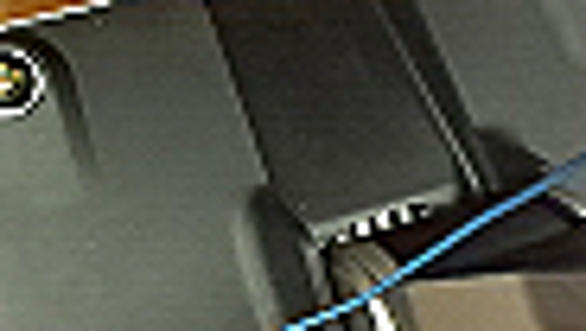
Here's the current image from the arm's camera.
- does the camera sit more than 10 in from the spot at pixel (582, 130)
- yes
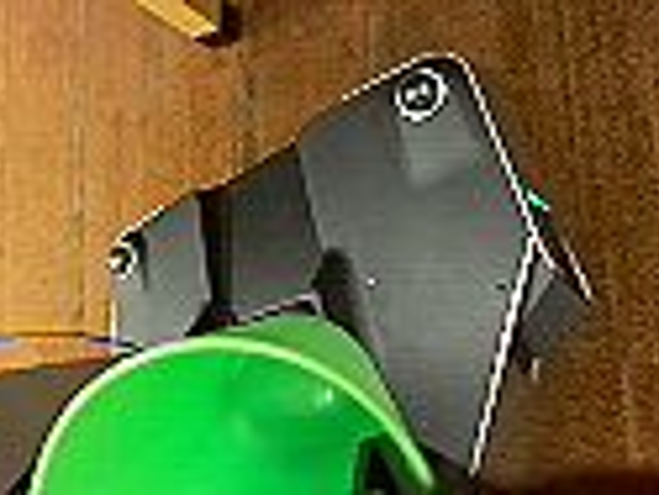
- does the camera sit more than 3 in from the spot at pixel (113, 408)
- yes
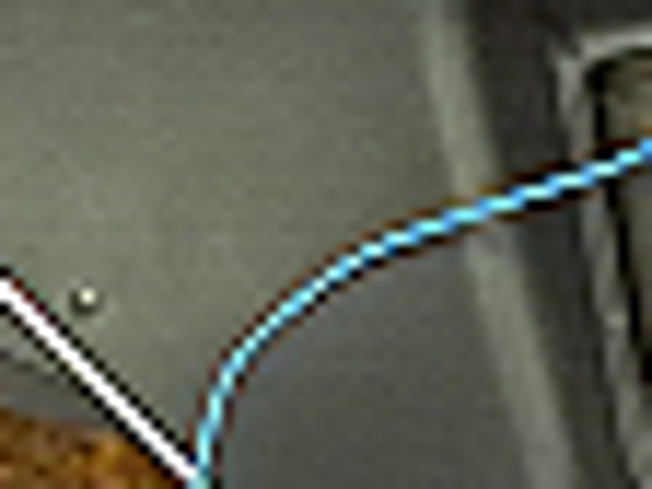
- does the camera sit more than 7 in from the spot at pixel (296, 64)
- yes
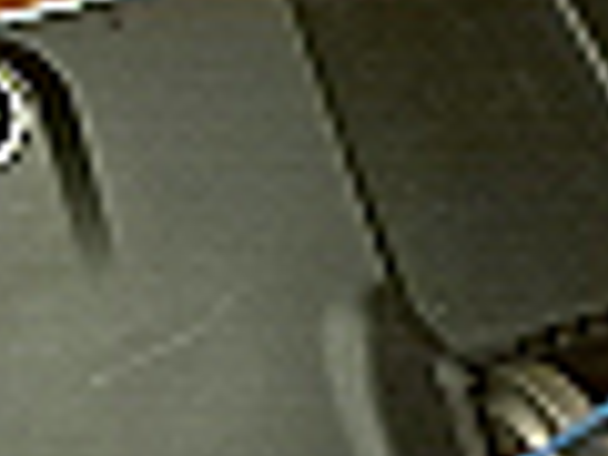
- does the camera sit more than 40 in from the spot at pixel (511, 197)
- no
